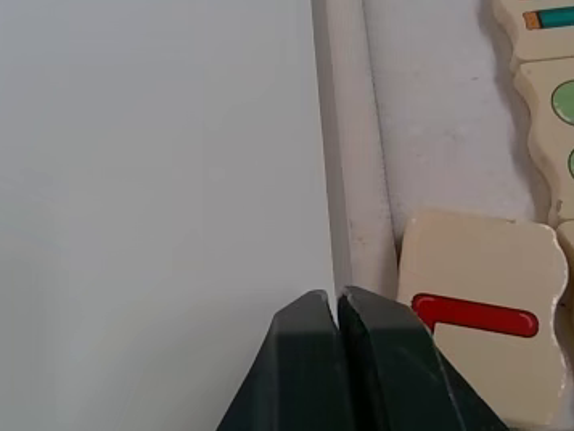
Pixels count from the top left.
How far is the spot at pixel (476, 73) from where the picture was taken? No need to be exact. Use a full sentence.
From the viewpoint of this photo, the spot at pixel (476, 73) is 0.13 metres away.
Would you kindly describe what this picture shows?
A dark two-fingered gripper is above a plain pale grey surface, beside a whitish tray-like area holding cream-coloured pieces with wavy edges and colourful painted markings.
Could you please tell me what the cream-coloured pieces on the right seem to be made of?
Painted wood
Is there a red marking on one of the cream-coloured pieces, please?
Yes, there is.
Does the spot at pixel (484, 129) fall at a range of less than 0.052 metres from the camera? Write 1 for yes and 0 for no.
0
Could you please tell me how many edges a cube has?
A cube has twelve edges.
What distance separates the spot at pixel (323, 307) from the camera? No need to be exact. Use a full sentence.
The spot at pixel (323, 307) is at a depth of 0.09 metres.
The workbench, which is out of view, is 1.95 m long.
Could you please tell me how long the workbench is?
1.95 m
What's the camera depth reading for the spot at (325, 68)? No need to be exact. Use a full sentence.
The distance between the camera and the spot at (325, 68) comes out to 0.14 metres.
